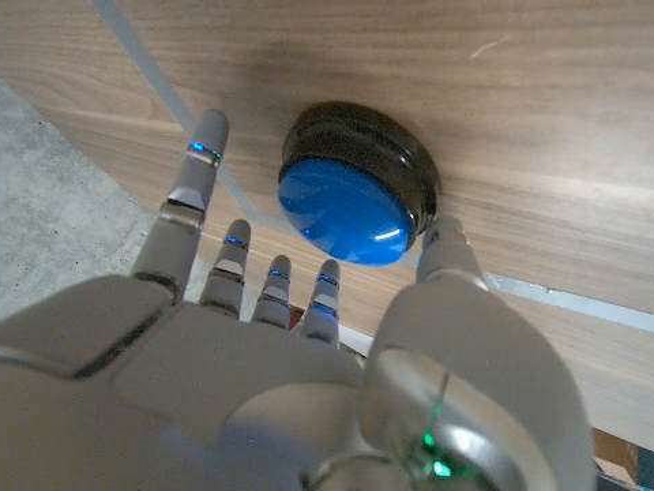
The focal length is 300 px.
At which pixel can you see the button, and how far away, in millimetres? Answer 'skip' if you can't see it.
Answer:
<354, 191>, 129 mm
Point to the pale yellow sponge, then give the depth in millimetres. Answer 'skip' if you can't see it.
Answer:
skip
Please determine how far apart point <391, 45> and point <639, 218> are.
Answer:
116 mm
